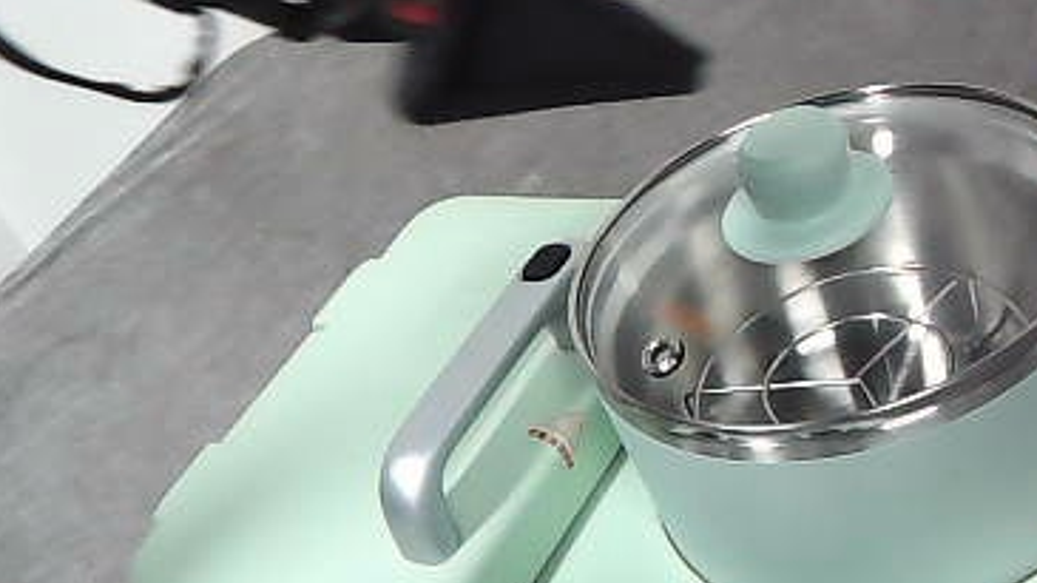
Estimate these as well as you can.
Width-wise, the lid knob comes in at 42 millimetres.
